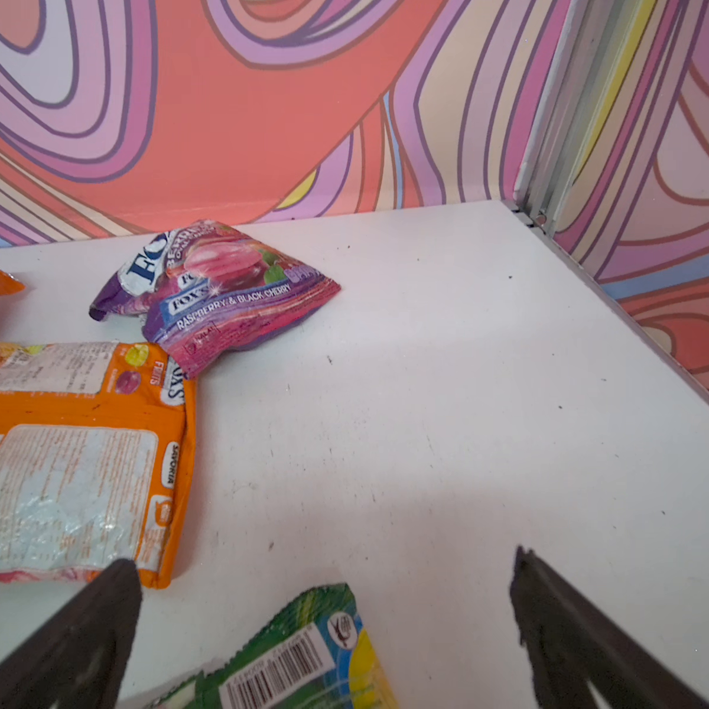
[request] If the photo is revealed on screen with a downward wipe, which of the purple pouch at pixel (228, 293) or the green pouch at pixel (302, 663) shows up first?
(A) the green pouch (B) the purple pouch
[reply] B
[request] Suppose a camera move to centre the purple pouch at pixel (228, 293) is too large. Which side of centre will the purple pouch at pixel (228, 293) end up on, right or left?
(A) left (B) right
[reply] B
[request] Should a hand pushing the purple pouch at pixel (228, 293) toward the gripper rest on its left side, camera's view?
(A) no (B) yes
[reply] B
